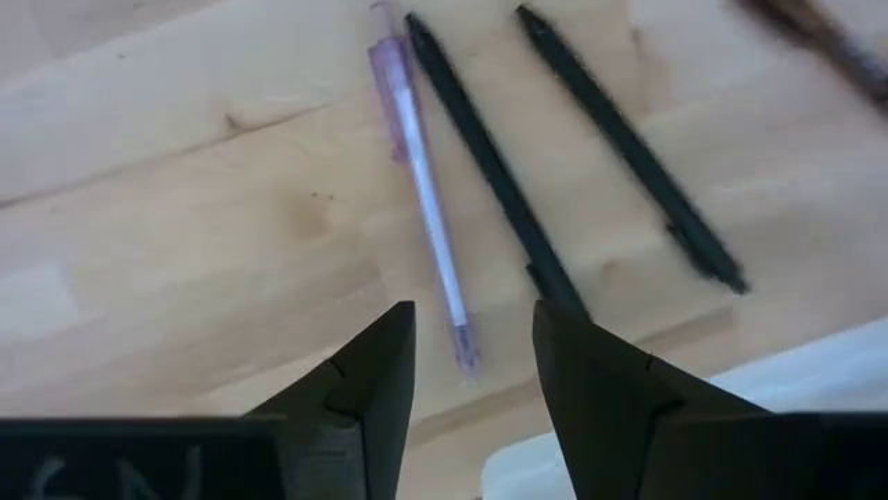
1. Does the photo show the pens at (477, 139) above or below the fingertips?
above
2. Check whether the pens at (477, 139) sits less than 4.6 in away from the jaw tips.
yes
